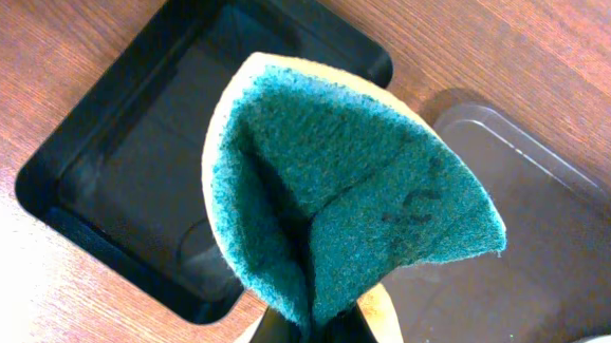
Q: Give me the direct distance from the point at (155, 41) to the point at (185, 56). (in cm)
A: 2.9 centimeters
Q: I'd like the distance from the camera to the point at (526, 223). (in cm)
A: 33.1 centimeters
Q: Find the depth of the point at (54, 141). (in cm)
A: 26.4 centimeters
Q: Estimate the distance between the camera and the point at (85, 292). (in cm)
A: 28.8 centimeters
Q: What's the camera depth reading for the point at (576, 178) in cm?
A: 33.7 centimeters
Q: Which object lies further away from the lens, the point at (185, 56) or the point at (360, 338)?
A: the point at (185, 56)
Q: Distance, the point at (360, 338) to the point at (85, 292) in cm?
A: 30.3 centimeters
